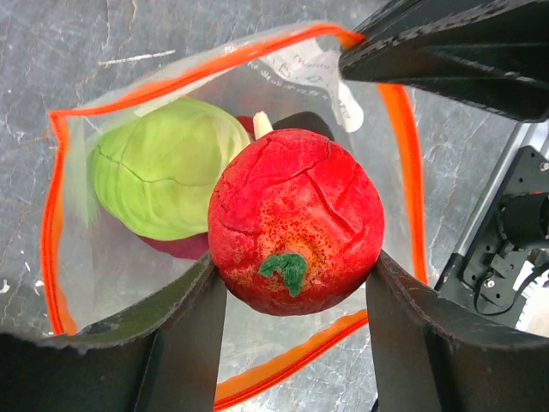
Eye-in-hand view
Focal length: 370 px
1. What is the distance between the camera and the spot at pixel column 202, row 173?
Maybe 0.204 meters.
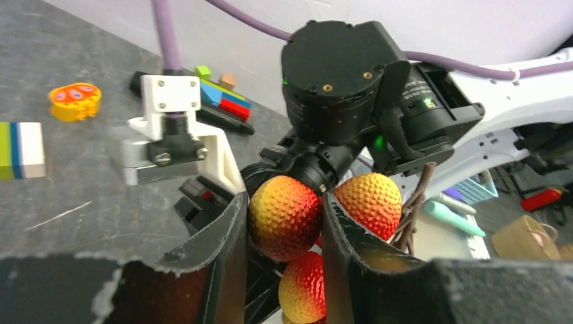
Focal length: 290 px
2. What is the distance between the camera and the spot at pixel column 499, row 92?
Maybe 0.239 meters.
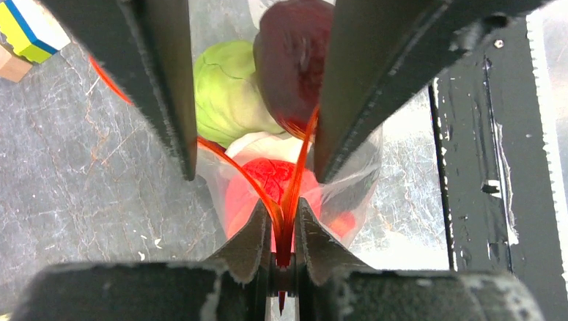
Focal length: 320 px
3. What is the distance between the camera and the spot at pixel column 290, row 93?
Maybe 0.180 meters.
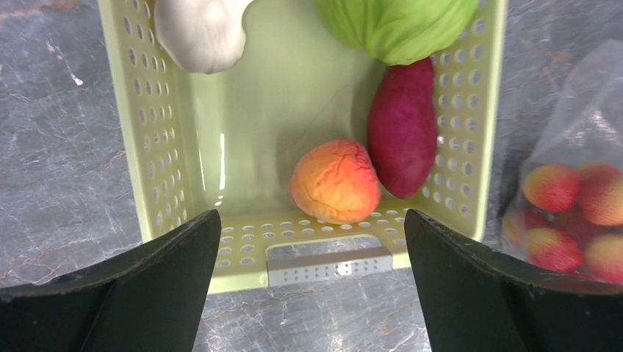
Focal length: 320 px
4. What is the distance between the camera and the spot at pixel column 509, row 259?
Maybe 0.088 meters.
